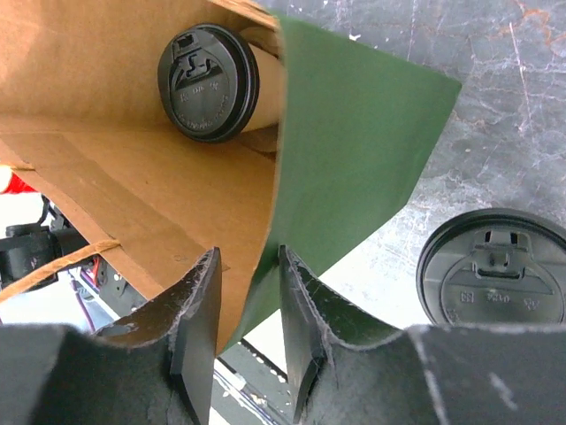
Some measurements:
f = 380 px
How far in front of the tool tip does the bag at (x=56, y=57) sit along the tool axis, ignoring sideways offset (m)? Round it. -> 0.15 m.
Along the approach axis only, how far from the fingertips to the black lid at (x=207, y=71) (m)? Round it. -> 0.18 m.
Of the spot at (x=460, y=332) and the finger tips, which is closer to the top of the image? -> The finger tips.
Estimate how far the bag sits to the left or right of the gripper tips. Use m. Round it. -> Left by 0.13 m.
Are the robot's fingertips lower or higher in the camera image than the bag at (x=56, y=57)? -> Lower.
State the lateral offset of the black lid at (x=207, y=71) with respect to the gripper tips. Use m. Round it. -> Left by 0.03 m.
